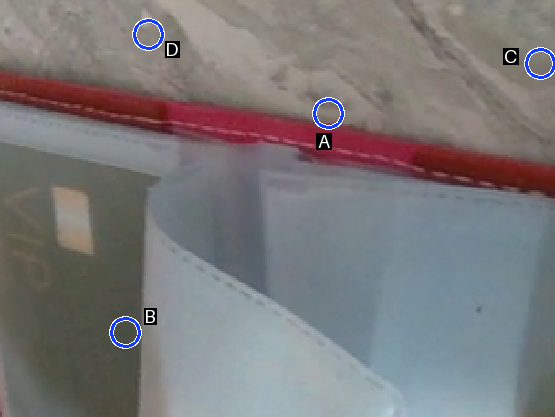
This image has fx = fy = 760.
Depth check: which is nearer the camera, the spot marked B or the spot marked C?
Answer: The spot marked C.
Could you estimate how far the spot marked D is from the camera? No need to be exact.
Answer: Approximately 0.12 meters.
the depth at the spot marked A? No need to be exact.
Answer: Approximately 0.10 meters.
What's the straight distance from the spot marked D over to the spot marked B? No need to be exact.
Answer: Approximately 0.05 meters.
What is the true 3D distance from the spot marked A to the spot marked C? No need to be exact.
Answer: Approximately 0.03 meters.
